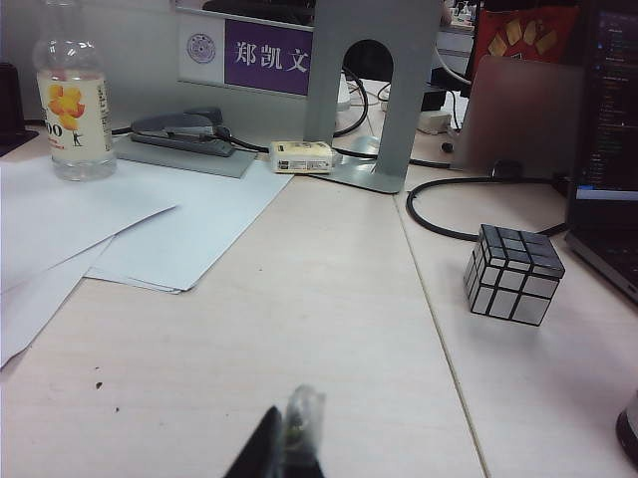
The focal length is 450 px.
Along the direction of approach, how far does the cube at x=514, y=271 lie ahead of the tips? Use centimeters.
23 cm.

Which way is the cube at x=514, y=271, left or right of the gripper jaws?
Right.

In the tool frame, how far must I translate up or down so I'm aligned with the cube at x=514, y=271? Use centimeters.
Down by 13 cm.

